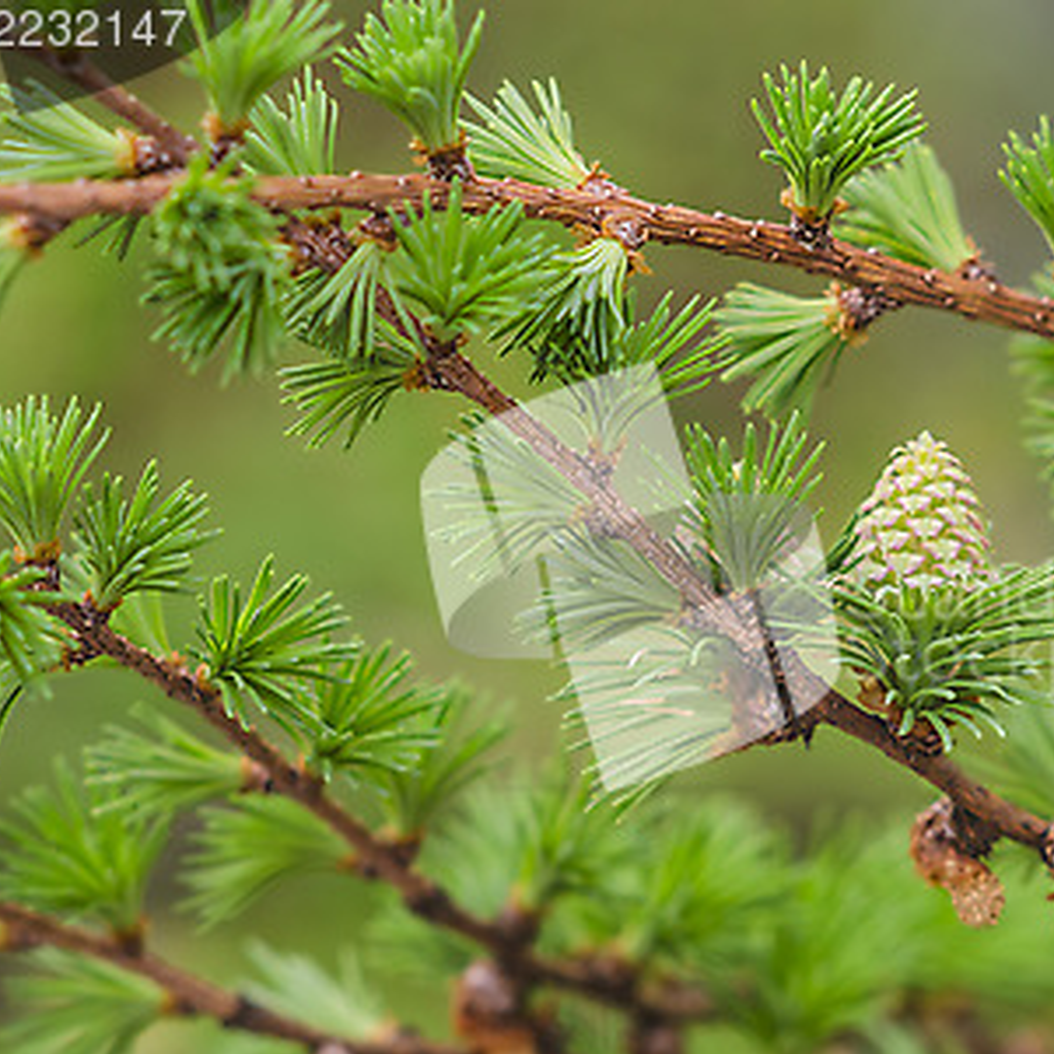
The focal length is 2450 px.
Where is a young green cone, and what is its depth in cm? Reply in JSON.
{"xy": [922, 527], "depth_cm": 22.4}
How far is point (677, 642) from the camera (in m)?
0.22
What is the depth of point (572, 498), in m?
0.22
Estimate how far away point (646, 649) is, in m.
0.22
